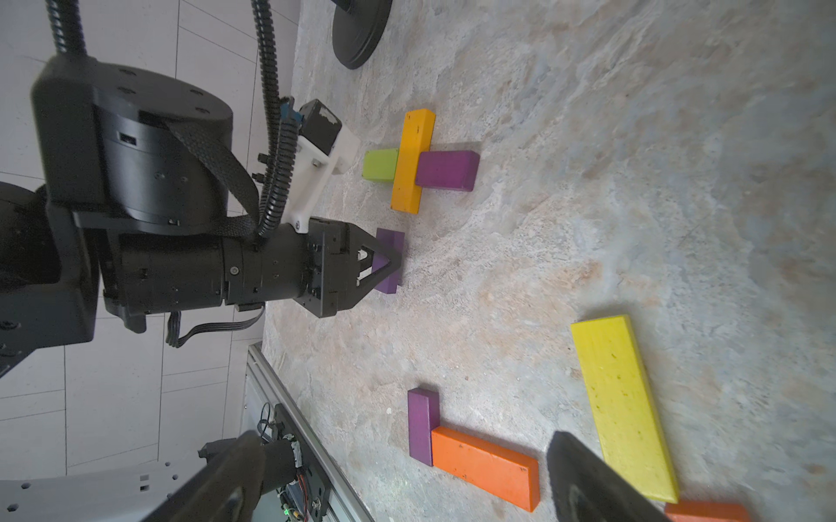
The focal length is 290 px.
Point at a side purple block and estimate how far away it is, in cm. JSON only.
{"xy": [422, 399], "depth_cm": 27.8}
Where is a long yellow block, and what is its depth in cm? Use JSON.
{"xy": [634, 446], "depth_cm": 16.0}
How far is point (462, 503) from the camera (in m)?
0.26
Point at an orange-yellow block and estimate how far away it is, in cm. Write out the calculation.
Position in the image: (494, 468)
Endpoints: (431, 437), (539, 488)
Span in pixels = √((539 − 431)² + (488 − 437)²) = 119 px
Actual span ≈ 9.2 cm
Distance from the camera = focal length × actual span ÷ span in pixels = 290 × 9.2 ÷ 119 = 22.4 cm
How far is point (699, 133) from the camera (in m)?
0.15
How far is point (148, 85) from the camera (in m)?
0.15
